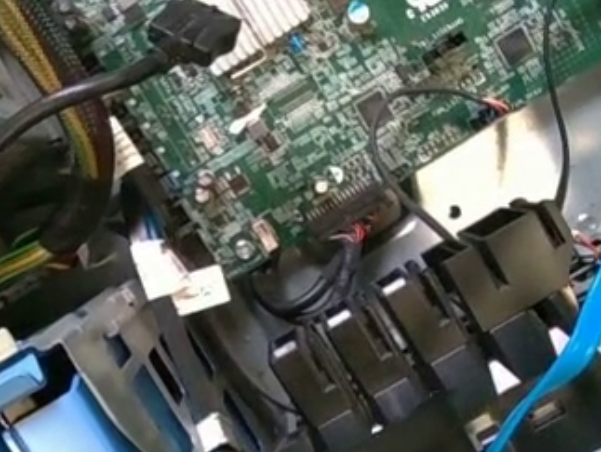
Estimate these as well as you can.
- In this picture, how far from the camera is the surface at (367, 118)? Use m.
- about 0.301m
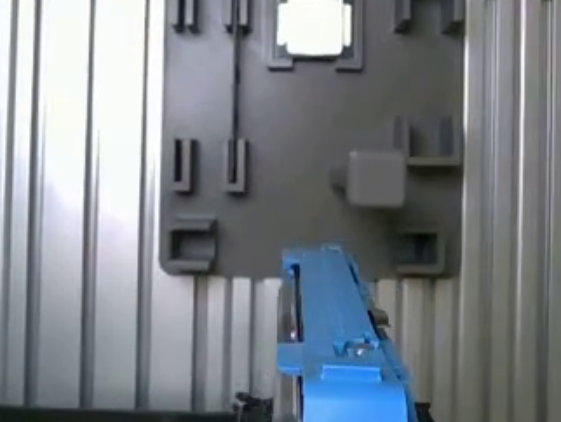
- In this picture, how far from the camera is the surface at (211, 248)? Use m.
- about 0.467m
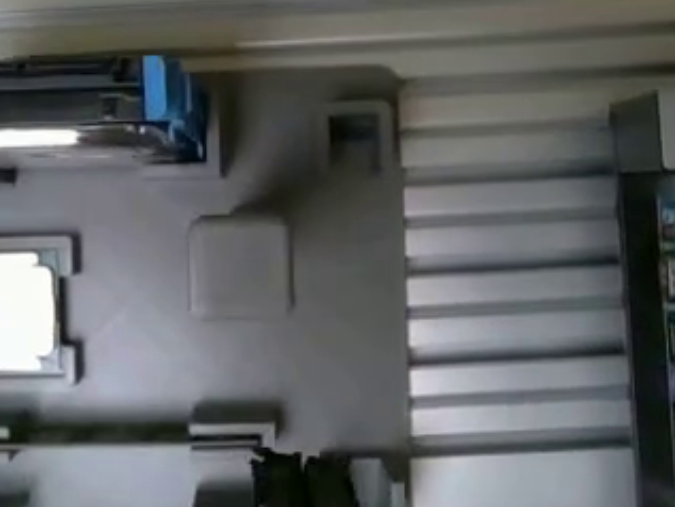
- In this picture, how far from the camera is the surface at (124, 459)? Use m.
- about 0.365m
